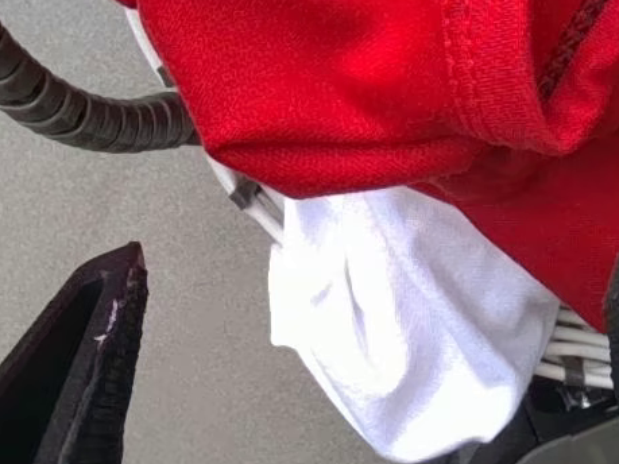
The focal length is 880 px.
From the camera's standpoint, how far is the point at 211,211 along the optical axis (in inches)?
24.11

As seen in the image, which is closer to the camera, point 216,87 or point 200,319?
point 216,87

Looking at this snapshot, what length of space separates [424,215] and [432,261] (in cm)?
1.5

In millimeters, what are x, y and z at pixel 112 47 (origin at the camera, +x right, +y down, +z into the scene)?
(-126, -117, 573)

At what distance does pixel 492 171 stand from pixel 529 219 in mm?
27

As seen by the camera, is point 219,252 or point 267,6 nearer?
point 267,6

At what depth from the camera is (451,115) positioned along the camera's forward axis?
15.7 cm

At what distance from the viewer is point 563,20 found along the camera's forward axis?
0.15 metres

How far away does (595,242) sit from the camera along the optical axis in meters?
0.22

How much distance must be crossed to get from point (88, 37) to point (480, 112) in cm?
46.2

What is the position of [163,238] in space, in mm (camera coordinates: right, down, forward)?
(-102, 5, 616)

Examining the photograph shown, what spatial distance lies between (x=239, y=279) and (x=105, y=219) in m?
0.10

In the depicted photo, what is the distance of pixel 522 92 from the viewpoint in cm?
14.6

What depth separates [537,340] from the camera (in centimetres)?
27.1

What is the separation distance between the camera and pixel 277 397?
2.197 feet

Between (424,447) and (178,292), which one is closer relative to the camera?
(424,447)

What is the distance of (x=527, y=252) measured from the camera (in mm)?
222
